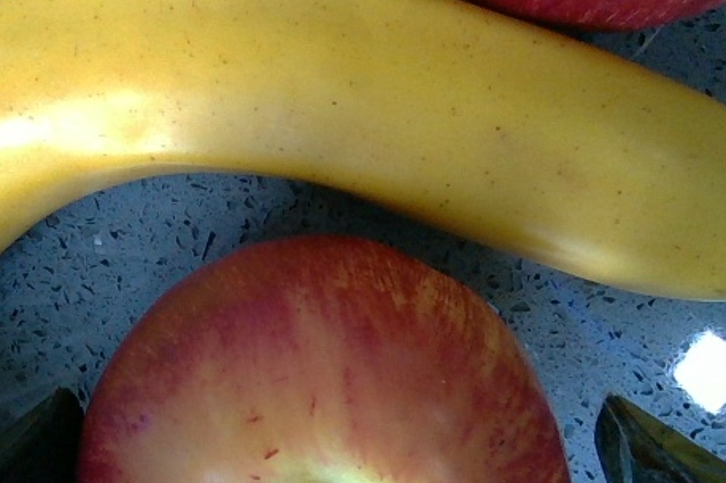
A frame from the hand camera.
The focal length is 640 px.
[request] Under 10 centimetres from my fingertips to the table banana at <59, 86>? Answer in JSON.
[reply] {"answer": true}
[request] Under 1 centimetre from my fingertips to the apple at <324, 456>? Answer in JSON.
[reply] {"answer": false}
